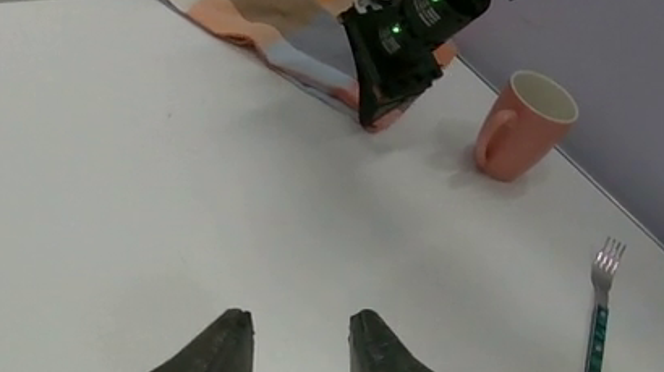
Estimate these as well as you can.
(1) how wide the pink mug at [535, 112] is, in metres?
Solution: 0.077 metres
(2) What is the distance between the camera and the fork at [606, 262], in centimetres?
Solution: 66.9 centimetres
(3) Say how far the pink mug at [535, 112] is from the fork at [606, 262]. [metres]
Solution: 0.179 metres
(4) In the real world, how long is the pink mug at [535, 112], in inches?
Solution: 4.8 inches
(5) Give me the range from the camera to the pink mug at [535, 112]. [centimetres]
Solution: 63.3 centimetres
